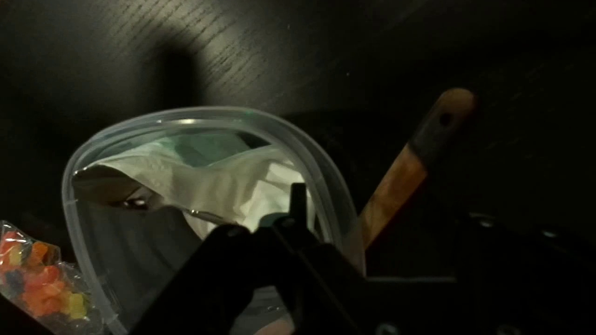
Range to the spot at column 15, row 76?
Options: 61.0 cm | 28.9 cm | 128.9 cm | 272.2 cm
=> 28.9 cm
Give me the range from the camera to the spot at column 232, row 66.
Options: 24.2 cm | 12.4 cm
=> 24.2 cm
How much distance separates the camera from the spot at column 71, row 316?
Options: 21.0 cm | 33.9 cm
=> 33.9 cm
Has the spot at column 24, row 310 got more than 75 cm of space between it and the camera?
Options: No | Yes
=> No
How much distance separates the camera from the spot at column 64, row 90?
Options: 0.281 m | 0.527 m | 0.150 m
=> 0.281 m
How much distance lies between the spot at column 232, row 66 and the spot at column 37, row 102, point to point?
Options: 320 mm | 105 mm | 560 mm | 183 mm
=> 183 mm
